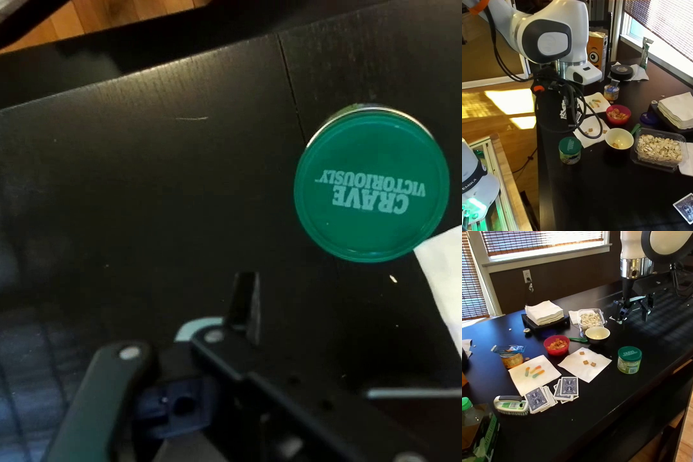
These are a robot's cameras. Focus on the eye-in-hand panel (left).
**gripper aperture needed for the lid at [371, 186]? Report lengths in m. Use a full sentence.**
The estimated width of the lid at [371, 186] is 0.089 metres.

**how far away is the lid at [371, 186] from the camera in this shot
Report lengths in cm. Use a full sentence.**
Measured from the camera, the lid at [371, 186] is 26.9 centimetres away.

